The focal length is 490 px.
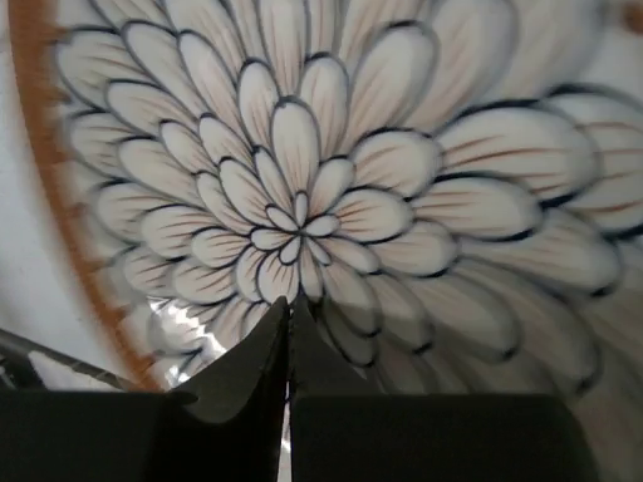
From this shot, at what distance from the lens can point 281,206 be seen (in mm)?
148

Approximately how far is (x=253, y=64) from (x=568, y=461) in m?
0.125

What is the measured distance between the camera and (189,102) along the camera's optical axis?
156mm

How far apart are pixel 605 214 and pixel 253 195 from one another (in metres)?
0.097

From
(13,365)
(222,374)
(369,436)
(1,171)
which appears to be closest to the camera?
(369,436)

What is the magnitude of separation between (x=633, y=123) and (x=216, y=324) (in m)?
0.153

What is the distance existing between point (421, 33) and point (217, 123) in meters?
0.072

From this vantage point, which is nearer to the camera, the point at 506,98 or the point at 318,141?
the point at 506,98

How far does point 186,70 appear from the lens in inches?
5.96

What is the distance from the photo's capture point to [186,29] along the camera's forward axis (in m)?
0.145

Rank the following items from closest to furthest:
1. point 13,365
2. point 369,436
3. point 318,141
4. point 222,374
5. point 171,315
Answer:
1. point 369,436
2. point 222,374
3. point 318,141
4. point 171,315
5. point 13,365

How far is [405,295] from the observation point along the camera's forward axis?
0.433ft

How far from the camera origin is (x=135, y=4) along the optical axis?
15.4cm

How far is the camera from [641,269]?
9.5cm

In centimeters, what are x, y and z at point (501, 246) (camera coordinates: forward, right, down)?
(11.0, 4.0, 0.1)

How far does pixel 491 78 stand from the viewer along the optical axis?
0.099 meters

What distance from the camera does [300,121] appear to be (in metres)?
0.131

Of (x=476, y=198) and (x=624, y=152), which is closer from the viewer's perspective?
(x=624, y=152)

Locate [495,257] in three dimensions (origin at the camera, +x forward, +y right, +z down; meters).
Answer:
(0.113, 0.040, 0.004)

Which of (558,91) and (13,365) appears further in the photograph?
(13,365)

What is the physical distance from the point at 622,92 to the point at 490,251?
0.134 ft

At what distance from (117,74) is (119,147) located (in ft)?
0.093

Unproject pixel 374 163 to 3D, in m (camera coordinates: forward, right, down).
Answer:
(0.123, 0.013, -0.019)
